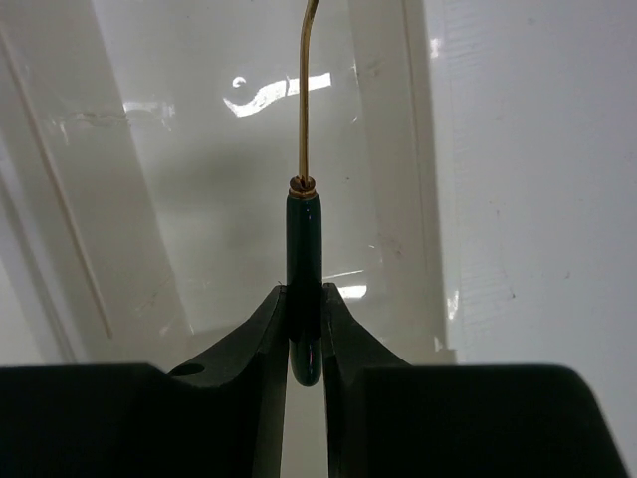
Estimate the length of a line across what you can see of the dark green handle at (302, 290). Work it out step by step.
Actual size ≈ 1.1 cm
Edges: (287, 290), (322, 290)
Size in pixels = 322 - 287 = 35 px
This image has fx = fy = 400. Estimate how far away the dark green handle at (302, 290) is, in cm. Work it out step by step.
Depth = focal length · actual size / size in pixels = 400 · 1.1 / 35 = 12.6 cm
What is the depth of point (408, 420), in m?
0.03
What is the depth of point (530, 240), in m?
0.24
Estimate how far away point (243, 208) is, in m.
0.22
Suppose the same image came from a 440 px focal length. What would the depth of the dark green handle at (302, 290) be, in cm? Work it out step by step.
Depth = focal length · actual size / size in pixels = 440 · 1.1 / 35 = 13.8 cm
